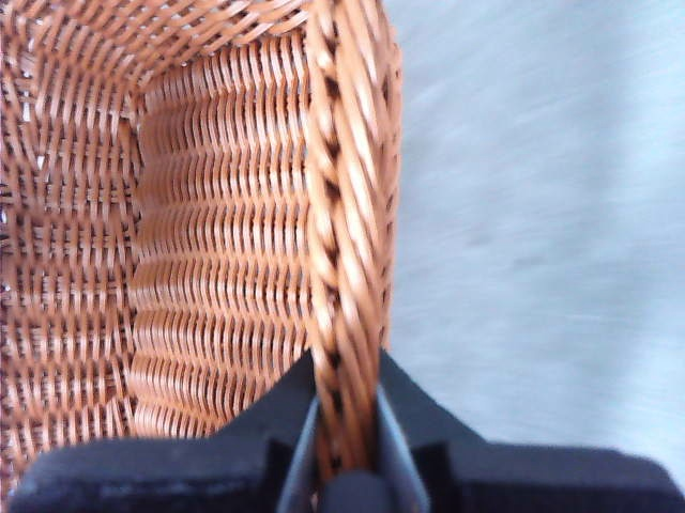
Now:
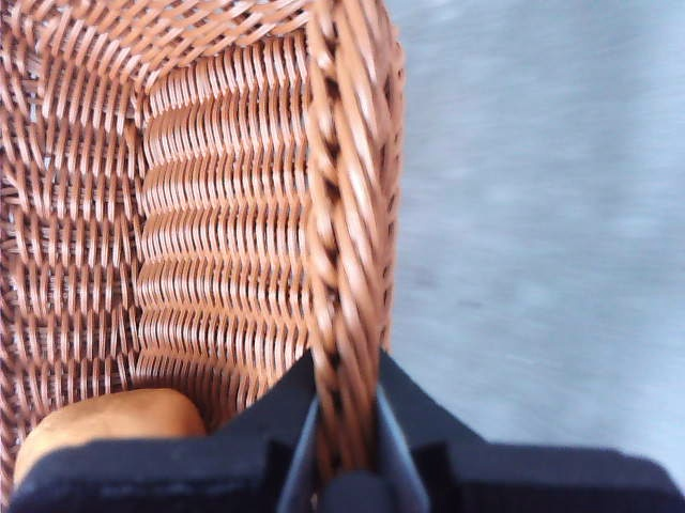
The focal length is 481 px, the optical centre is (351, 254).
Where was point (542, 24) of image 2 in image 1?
out of view
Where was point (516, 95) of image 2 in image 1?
[574, 34]
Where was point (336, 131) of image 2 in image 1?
moved
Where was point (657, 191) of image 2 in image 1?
out of view
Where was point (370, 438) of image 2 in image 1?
on the gripper
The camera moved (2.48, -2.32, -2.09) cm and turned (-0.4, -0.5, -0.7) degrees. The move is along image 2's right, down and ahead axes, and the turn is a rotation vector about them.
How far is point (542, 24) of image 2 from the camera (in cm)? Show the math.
Same point in image 1: out of view, so can't triangulate
Estimated depth ~ 25.3 cm
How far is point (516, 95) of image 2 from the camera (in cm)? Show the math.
Same point in image 1: (574, 34)
Lens distortion: small
Without the rotation = (574, 34) rotated by (0.4, 0.5, 0.7) degrees = (583, 32)
Disparity in x = 583 - 516 = 67 px
Pixels from centre = 583 - 351 = 232 px
Depth = (focal length * move right - pixels from centre * move ahead) / disparity = (481 * 2.48 - 232 * (-2.09)) / 67 = (1192.88 - (-484.88)) / 67 = 1677.76 / 67 = 25.0 cm
